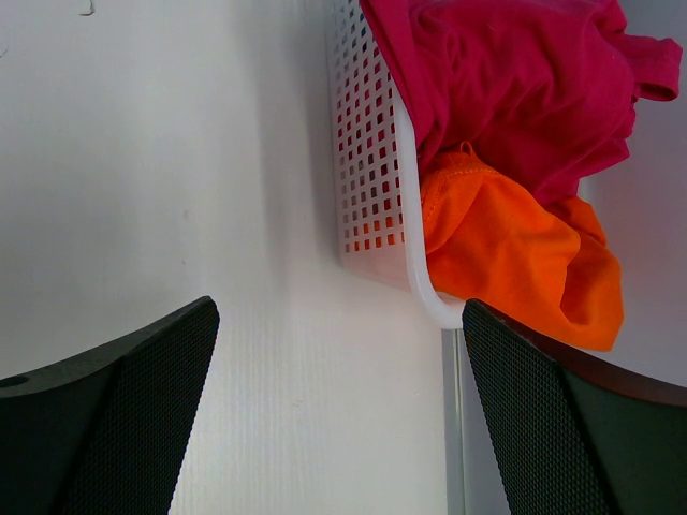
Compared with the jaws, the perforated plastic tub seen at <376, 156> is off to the right.
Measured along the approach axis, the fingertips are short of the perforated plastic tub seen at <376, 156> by 12.7 centimetres.
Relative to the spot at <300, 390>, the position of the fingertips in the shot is higher.
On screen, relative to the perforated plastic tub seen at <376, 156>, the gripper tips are lower.
